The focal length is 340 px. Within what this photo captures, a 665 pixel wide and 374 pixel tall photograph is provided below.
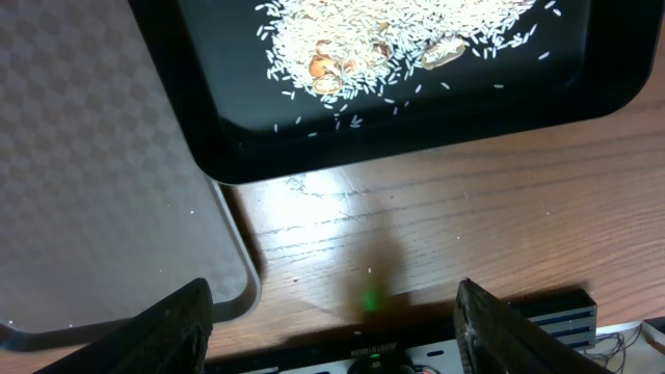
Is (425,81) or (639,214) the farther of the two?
(639,214)

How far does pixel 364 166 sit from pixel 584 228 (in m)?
0.198

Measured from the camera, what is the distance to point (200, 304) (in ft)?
0.301

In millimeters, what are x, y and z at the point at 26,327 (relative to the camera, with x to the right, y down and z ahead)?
(-308, 145, 340)

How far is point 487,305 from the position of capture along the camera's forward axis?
0.083 m

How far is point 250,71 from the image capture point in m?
0.226

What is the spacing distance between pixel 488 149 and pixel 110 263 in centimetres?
33.5

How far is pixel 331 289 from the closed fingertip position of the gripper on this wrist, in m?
0.231

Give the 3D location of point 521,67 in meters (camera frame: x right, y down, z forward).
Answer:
(0.127, -0.079, 0.222)

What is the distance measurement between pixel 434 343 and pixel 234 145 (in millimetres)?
249

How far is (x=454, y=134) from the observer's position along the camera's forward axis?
21.5cm

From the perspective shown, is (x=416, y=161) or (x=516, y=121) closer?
(x=516, y=121)

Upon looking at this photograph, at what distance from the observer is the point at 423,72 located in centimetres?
22.4

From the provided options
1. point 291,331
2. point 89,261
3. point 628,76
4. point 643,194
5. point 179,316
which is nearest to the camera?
point 179,316

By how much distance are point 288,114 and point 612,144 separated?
242 mm

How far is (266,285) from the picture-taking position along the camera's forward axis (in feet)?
1.035

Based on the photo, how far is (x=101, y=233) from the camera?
0.286 m

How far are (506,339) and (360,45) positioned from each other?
18.7 centimetres

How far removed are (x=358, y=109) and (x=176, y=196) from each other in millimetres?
160

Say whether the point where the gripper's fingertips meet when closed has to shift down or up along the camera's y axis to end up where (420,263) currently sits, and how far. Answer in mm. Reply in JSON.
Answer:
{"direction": "down", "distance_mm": 35}

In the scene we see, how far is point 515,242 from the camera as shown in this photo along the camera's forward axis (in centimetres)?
29.1

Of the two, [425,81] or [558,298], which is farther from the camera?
[558,298]

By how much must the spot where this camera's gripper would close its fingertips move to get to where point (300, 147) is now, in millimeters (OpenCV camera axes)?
(-20, -62, 148)

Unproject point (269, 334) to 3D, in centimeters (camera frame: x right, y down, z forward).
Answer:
(-6.1, 15.3, 34.5)

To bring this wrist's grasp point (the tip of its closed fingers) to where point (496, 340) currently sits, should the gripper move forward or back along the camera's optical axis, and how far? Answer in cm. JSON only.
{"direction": "back", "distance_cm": 1.7}

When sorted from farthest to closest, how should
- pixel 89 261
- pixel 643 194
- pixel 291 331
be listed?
1. pixel 291 331
2. pixel 89 261
3. pixel 643 194

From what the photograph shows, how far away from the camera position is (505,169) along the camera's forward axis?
26.0 cm
